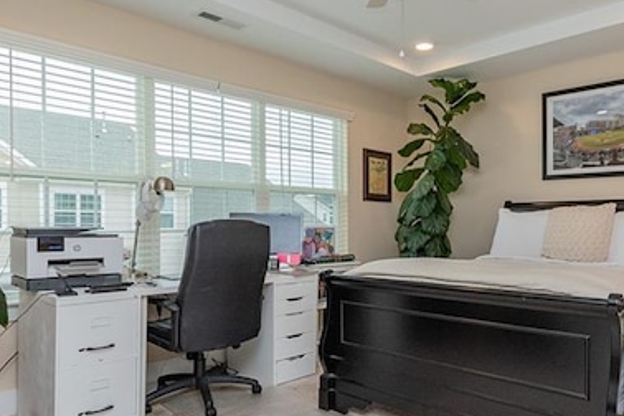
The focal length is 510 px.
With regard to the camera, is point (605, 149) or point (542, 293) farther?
point (605, 149)

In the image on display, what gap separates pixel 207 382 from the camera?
3.02 m

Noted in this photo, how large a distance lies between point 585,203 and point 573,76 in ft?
3.58

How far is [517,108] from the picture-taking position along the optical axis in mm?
4427

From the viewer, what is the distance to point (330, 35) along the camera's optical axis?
3958 mm

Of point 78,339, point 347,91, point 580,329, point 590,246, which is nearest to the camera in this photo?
point 580,329

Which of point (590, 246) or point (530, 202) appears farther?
point (530, 202)

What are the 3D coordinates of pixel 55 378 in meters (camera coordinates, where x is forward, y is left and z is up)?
(2.54, 1.17, -0.80)

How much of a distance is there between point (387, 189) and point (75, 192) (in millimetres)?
2814

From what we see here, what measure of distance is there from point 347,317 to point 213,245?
83 centimetres

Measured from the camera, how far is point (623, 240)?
3155mm

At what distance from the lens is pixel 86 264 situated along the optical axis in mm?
2920

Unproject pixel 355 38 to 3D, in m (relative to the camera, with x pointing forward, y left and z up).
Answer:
(4.13, -0.38, 1.35)

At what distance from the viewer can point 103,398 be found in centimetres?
265

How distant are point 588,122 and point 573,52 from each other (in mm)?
578

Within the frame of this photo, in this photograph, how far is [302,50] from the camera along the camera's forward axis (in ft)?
13.5

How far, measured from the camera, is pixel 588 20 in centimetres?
341

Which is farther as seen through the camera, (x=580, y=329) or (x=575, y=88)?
(x=575, y=88)

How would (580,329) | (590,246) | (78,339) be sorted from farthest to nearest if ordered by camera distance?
(590,246)
(78,339)
(580,329)

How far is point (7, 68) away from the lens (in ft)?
10.5

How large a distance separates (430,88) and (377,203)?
1.27 m

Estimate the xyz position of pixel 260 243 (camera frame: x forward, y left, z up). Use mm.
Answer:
(3028, 282, -212)

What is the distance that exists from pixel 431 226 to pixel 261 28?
6.87 feet
